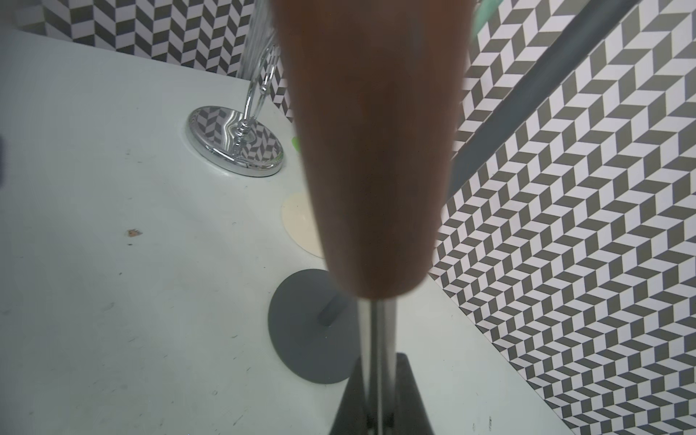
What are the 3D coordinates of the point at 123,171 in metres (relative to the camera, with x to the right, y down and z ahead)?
(-0.282, -0.059, 0.292)

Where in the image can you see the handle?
(376,150)

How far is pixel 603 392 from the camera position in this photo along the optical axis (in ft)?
1.387

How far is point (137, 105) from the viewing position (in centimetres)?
36.9

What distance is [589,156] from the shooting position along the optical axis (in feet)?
1.176

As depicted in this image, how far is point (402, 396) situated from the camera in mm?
69

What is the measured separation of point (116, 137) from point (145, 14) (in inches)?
9.92

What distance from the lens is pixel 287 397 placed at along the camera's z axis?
0.249m

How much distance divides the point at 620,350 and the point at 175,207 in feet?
2.287

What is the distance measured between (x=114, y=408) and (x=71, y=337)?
6.1 centimetres

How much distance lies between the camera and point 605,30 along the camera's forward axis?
4.85 inches

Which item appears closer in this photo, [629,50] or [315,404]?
[315,404]

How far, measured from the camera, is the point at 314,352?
29.4cm

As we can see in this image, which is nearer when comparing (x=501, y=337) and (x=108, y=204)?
(x=108, y=204)

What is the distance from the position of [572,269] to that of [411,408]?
18.92 inches

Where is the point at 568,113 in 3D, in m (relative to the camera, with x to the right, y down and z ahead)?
(0.309, -0.153, 0.358)

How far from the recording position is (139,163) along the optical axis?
0.311 meters

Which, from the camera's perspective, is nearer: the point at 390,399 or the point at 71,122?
the point at 390,399
